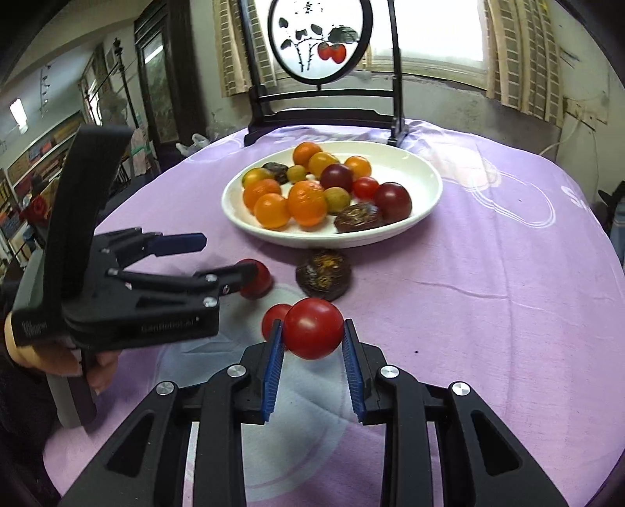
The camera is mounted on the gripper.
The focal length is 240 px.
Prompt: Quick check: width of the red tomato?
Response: 28 mm.

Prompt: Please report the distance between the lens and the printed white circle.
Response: 119 mm.

